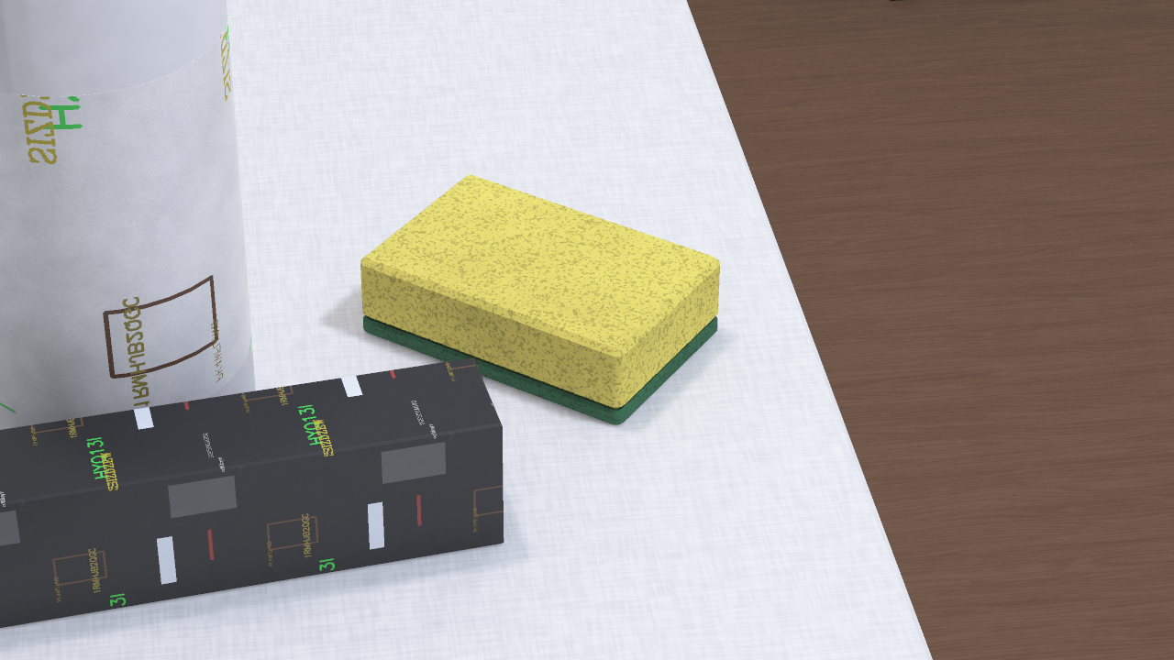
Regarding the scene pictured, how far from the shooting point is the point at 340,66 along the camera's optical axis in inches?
43.14

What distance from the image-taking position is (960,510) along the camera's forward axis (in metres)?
2.261

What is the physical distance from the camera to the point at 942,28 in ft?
9.640

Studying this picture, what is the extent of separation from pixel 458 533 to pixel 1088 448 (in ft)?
5.117

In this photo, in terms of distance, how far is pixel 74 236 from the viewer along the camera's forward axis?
792mm

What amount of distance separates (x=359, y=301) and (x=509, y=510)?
0.129 m

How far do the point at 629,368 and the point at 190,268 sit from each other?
0.155 m

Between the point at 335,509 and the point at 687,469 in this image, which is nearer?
the point at 335,509

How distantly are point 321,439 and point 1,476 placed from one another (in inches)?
3.68

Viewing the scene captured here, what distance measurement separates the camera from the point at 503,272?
36.22 inches

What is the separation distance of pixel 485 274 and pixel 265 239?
0.361 feet

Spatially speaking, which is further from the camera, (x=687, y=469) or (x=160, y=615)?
(x=687, y=469)

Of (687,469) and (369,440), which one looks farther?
(687,469)

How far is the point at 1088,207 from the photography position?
2.646 meters

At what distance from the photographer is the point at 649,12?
1.135 metres

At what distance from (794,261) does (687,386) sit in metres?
1.655

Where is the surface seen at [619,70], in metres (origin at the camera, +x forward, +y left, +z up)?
(1.095, -0.013, 0.104)

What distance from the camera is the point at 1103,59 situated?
288.7cm

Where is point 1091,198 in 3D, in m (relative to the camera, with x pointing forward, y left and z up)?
(2.660, -0.488, 0.127)

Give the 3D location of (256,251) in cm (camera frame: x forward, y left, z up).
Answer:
(98.5, 11.8, 2.8)

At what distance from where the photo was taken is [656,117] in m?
1.064
